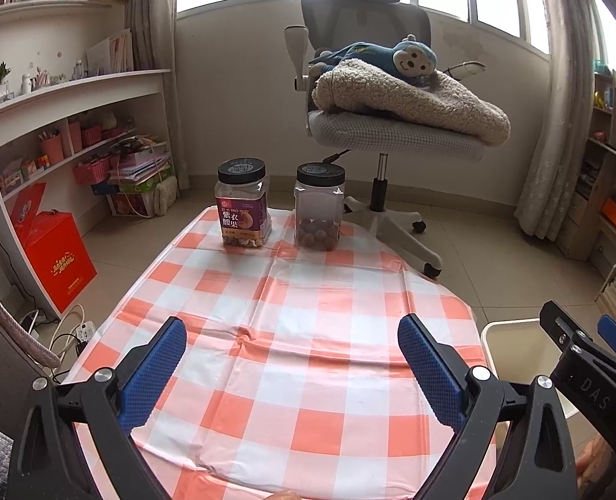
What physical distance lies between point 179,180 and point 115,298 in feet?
2.684

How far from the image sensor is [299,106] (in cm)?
116.4

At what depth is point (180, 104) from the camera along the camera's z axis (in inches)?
45.72

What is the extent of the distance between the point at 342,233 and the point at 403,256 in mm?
464

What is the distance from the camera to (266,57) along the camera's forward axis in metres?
1.021

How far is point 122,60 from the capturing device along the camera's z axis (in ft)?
2.741

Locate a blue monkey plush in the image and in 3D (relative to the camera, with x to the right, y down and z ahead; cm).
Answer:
(400,57), at (23.2, -46.2, 48.5)

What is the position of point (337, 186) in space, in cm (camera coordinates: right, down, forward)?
(5.5, -11.8, 47.7)

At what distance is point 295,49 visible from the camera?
60.6 centimetres

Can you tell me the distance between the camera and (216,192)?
0.477m

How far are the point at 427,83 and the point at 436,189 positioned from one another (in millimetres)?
862

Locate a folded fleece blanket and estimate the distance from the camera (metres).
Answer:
(410, 100), 0.486 metres

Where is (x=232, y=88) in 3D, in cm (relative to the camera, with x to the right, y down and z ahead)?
(-37.3, -82.2, 111.9)

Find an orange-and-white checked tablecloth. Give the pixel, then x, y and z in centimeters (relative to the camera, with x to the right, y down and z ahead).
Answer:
[297,331], at (-1.4, 12.1, 37.7)

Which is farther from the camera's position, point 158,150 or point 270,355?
point 158,150

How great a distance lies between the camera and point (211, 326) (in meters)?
0.374

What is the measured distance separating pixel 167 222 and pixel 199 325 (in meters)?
0.968

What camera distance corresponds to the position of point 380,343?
14.08 inches

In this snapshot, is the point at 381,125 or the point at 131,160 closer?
the point at 381,125

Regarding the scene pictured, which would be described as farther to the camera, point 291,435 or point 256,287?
point 256,287
